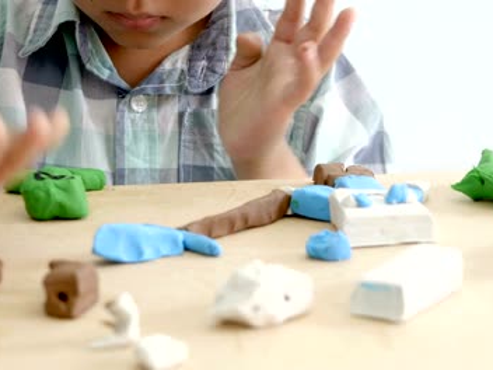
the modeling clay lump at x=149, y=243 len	7.1 cm
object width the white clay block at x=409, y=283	3.1 cm
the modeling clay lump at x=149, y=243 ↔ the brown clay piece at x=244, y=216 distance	7.6 cm
